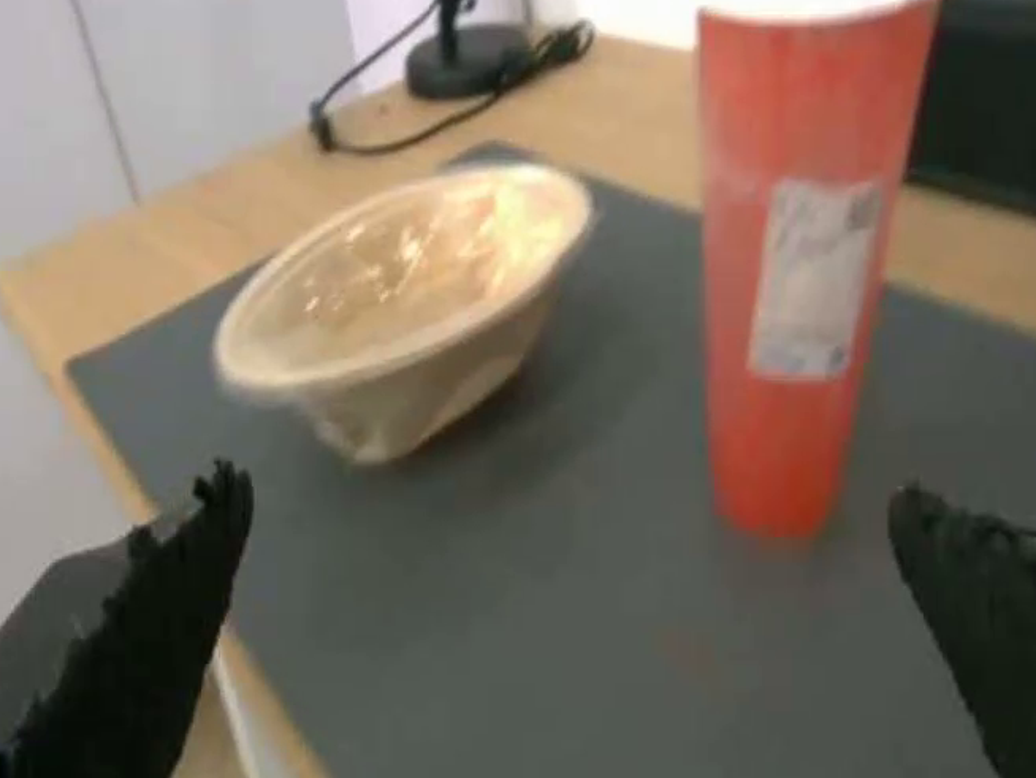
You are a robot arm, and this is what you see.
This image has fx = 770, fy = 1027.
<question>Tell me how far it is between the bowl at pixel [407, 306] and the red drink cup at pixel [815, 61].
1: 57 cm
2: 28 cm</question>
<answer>2</answer>
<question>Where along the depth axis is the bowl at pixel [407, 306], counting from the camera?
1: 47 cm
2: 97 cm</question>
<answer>1</answer>
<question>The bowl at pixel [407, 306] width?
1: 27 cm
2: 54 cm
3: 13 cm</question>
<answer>3</answer>
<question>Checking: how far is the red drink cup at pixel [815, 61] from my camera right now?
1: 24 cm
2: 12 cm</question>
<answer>1</answer>
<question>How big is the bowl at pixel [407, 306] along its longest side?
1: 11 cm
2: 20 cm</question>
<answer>2</answer>
